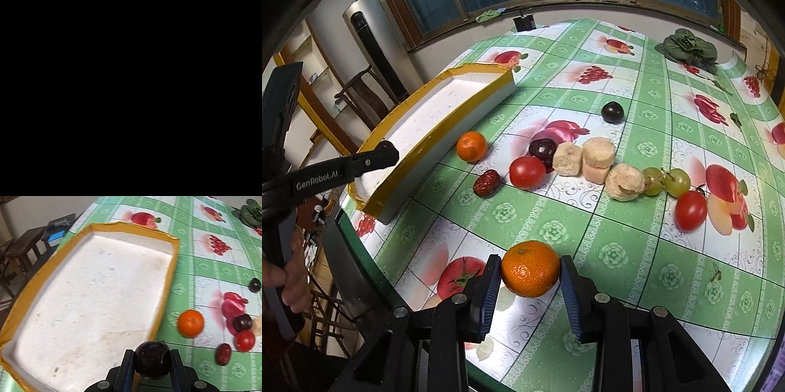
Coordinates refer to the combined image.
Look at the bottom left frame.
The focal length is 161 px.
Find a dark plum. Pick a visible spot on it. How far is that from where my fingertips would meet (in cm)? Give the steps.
Where the fingertips would meet: pixel (151, 354), depth ≈ 13.1 cm
Dark plum: pixel (152, 359), depth ≈ 10.8 cm
Ahead = object depth - fingertip depth = 10.8 - 13.1 = -2.3 cm
Right of the fingertips ≈ 0.1 cm
Down from the fingertips ≈ -0.3 cm
Straight-line distance = sqrt(ahead^2 + right^2 + down^2) = sqrt((-2.3)^2 + 0.1^2 + (-0.3)^2) = 2.3 cm
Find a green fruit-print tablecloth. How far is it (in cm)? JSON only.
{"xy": [211, 272], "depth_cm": 28.5}
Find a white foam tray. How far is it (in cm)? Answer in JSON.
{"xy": [86, 308], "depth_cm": 22.2}
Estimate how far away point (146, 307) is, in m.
0.231
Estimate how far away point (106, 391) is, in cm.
7.2
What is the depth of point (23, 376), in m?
0.153
